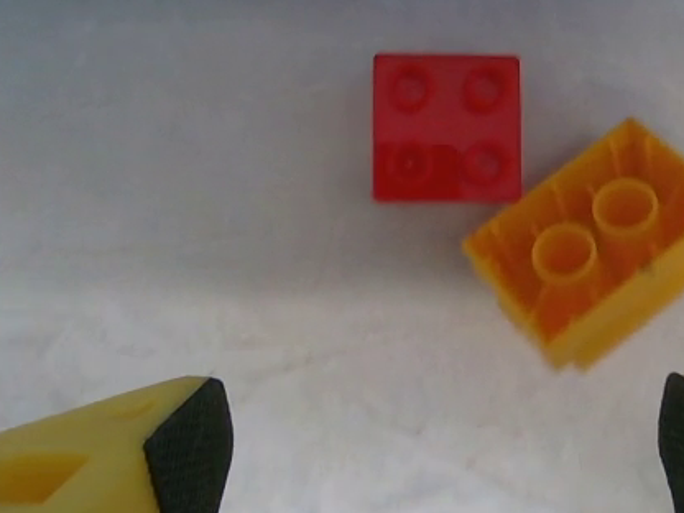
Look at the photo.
(1) If the arm is centered on the orange-yellow brick at pixel (605, 239) and needs to be centered on the red brick at pixel (446, 125), does it move right or left in the camera view?
Solution: left
(2) If the orange-yellow brick at pixel (605, 239) were shoved to the left across the picture, would it head toward the middle or the edge?
Solution: the middle
(3) With sorted(objs, key=lambda o: o.x), would the red brick at pixel (446, 125) appear after or before a detection at the image's centre column?
Solution: after
